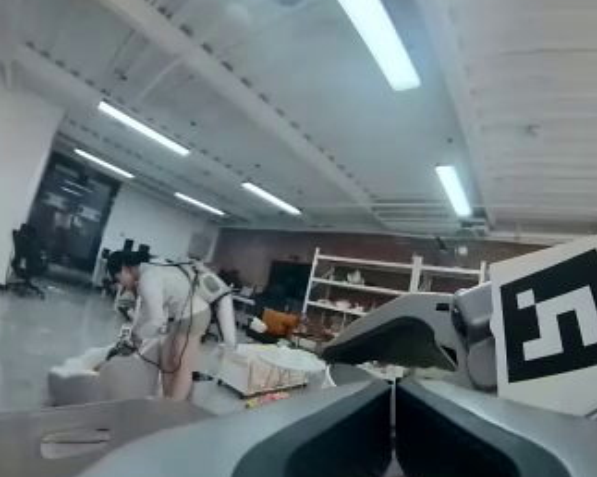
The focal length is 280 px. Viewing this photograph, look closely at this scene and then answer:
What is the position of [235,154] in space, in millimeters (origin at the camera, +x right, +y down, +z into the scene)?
(-1019, -1308, 4503)

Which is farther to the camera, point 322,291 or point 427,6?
point 322,291

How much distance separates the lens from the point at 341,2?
48.73 inches

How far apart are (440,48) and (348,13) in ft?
2.129

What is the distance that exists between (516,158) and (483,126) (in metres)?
0.652

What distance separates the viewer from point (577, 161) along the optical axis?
1910 mm

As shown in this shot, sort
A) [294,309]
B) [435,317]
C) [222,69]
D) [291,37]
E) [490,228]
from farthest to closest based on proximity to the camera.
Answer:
[294,309] > [490,228] > [222,69] > [291,37] > [435,317]

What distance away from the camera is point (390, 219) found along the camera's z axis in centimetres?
468.8

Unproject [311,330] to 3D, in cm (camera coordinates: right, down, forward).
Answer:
(18.9, 168.3, 510.6)

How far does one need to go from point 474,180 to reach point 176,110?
13.161ft

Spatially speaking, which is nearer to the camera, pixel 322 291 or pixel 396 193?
pixel 396 193

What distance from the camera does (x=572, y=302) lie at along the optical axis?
7.9 centimetres

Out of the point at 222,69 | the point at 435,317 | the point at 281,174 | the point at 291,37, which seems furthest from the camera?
the point at 281,174

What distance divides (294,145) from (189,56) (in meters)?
1.512

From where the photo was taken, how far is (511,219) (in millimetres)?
3565

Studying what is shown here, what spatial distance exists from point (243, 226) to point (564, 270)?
6.834 m

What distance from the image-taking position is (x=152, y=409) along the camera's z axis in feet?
1.036

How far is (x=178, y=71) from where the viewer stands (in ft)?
9.239

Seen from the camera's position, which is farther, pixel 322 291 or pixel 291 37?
pixel 322 291

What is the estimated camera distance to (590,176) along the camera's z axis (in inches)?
77.82

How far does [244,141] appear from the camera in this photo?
4.000 meters

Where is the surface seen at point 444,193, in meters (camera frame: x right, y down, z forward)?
(2.104, -0.695, 3.697)

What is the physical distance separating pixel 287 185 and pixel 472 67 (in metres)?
3.865
